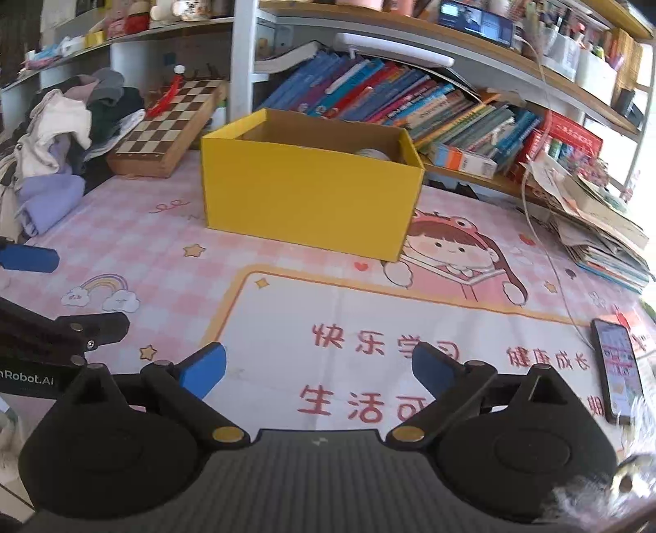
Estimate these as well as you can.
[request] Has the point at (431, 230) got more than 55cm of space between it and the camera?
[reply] no
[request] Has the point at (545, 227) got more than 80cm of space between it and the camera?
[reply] no
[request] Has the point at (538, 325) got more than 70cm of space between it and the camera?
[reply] no
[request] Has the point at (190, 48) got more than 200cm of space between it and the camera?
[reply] no
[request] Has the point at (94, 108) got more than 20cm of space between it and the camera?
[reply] yes
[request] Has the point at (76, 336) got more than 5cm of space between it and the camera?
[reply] yes
